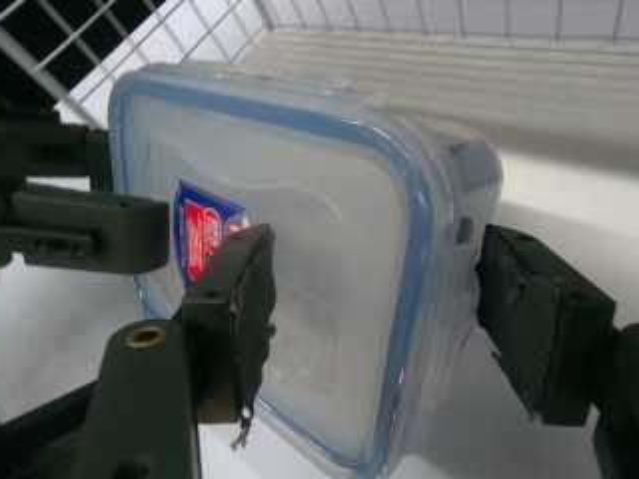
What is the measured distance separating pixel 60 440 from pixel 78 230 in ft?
0.245

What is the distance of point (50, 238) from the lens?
12.2cm

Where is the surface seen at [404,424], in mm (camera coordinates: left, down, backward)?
(-18, 39, -91)

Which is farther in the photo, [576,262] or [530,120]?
[530,120]

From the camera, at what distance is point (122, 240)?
0.123m

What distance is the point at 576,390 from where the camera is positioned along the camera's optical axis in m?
0.069

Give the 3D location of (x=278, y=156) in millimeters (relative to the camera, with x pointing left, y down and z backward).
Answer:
(9, -18, -93)

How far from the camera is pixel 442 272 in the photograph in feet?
0.260

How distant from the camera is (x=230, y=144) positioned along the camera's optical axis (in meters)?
0.105

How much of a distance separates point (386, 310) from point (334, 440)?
0.036 m

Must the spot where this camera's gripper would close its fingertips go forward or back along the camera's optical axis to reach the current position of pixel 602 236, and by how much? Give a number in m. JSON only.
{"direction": "forward", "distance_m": 0.043}

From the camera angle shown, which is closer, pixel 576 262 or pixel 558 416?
pixel 558 416

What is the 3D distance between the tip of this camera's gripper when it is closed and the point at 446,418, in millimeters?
81

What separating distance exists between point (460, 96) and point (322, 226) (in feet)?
0.545

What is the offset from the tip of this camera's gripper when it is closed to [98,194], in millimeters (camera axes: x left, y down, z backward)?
(75, -19, -13)

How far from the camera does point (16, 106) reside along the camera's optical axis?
18.1 centimetres

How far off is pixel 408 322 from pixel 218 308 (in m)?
0.034

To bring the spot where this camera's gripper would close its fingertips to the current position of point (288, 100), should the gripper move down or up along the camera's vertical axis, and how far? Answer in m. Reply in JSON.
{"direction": "up", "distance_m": 0.035}

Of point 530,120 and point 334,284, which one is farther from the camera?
point 530,120

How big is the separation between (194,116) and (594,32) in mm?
204

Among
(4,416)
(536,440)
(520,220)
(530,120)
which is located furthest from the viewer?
(4,416)

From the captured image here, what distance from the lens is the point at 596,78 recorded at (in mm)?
195

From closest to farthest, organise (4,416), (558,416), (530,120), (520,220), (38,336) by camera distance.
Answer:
1. (558,416)
2. (520,220)
3. (530,120)
4. (4,416)
5. (38,336)

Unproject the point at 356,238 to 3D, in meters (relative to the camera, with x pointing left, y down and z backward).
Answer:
(-0.007, 0.000, -0.084)

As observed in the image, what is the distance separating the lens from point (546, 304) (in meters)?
0.071

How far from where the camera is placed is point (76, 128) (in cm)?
17.2
